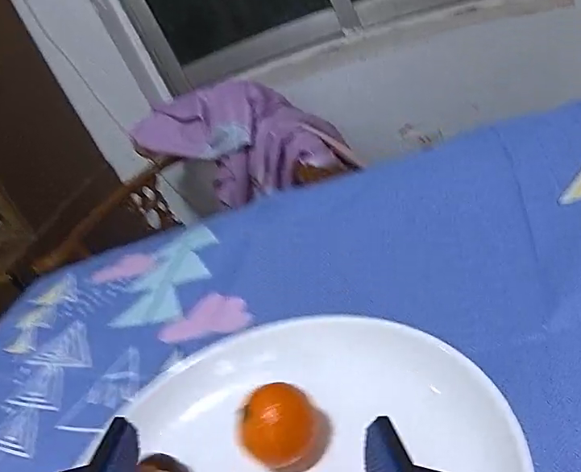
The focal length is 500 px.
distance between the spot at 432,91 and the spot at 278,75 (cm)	39.6
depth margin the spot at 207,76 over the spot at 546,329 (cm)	115.1
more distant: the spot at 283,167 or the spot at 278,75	spot at 278,75
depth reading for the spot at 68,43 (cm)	124.1
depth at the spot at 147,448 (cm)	28.3
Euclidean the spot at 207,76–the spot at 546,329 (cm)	132.6
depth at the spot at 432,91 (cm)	118.6
